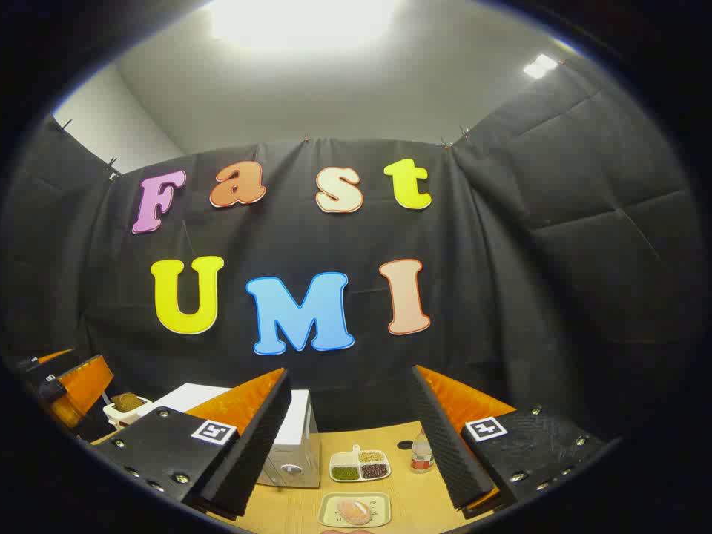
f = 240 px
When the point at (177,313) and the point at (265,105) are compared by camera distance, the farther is the point at (265,105).
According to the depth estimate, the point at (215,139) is 1794 mm from the camera.
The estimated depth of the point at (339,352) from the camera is 743 mm.
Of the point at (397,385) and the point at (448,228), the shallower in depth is the point at (397,385).
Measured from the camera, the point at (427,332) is 807 mm away.
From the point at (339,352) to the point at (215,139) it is 2548 mm.
